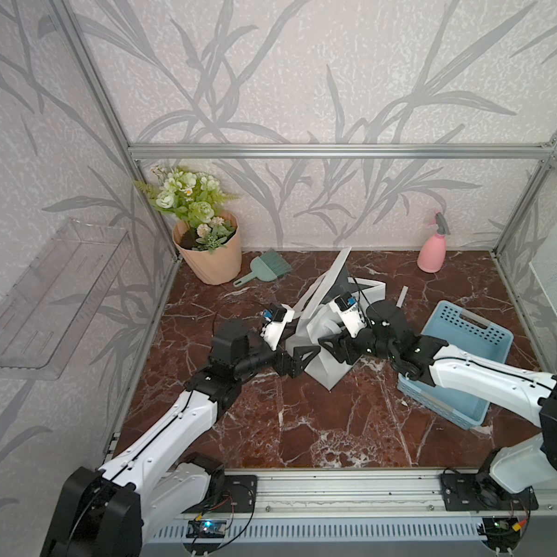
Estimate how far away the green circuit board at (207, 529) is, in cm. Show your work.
Physical size: about 7.8 cm
Edge pixels: (188, 529), (226, 529)
Size in the image = 226 - 188 = 38 px
Focal length: about 340 px
Depth = focal length * physical size / size in the image = 340 * 7.8 / 38 = 69.8 cm
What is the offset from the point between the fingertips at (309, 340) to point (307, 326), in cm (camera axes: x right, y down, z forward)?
-0.2, -3.4, -2.5
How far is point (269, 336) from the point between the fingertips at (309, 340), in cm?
11.2
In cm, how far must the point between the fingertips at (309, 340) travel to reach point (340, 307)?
12.2
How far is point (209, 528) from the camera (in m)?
0.717
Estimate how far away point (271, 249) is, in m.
1.230
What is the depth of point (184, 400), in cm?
55.7
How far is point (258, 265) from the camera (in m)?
1.189
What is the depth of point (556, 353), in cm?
99.6
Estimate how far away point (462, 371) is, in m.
0.550
